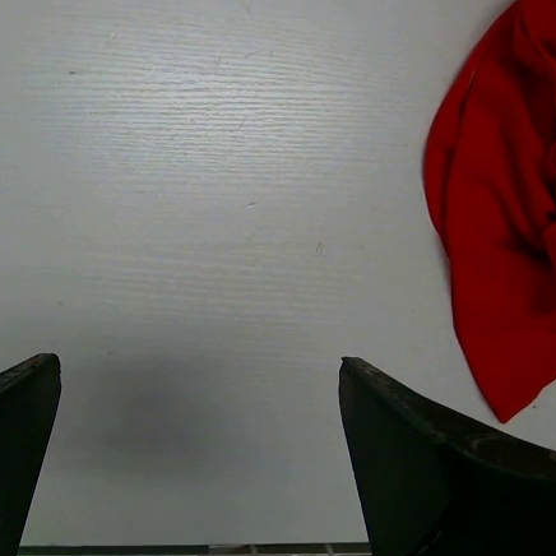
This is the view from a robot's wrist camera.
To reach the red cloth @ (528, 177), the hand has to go right.
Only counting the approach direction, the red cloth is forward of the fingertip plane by 0.154 metres.
